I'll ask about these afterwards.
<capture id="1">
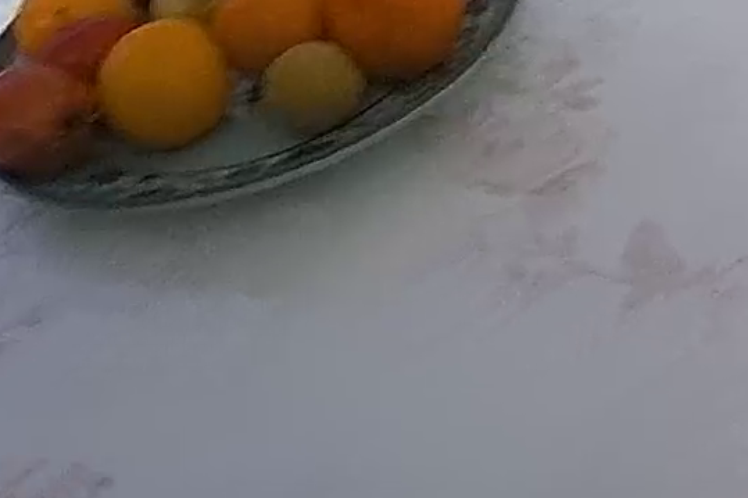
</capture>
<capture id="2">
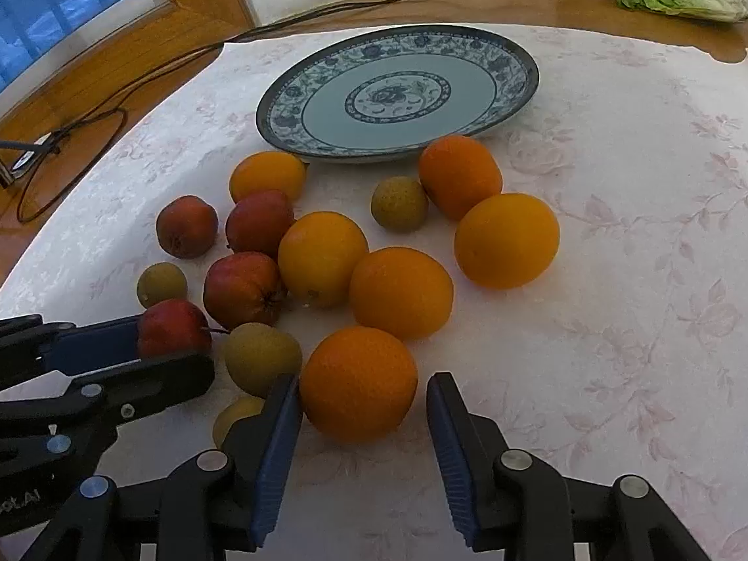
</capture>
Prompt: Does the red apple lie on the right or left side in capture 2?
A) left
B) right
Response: A

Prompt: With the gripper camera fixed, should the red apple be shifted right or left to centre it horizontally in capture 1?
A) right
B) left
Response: A

